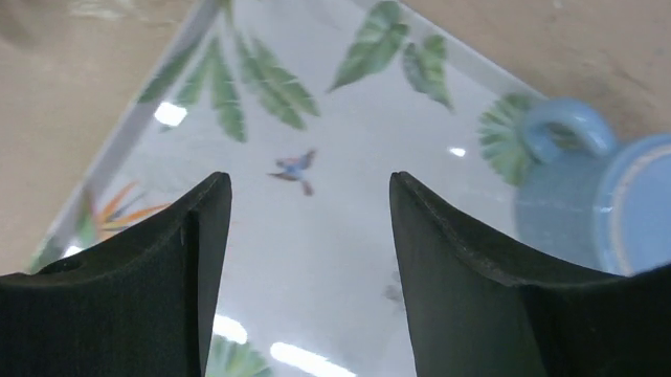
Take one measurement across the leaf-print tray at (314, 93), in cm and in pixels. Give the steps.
True size ≈ 24.9 cm
Edge pixels: (215, 333), (420, 16)
Size in the image = √((420 − 215)² + (333 − 16)²) = 378 px
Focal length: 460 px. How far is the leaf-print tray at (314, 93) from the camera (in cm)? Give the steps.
Distance from the camera = focal length × true size ÷ size in the image = 460 × 24.9 ÷ 378 = 30.3 cm
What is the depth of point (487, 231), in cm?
9.4
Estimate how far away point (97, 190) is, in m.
0.286
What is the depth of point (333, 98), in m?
0.307
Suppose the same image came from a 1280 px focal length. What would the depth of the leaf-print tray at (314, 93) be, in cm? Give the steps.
Distance from the camera = focal length × true size ÷ size in the image = 1280 × 24.9 ÷ 378 = 84.3 cm
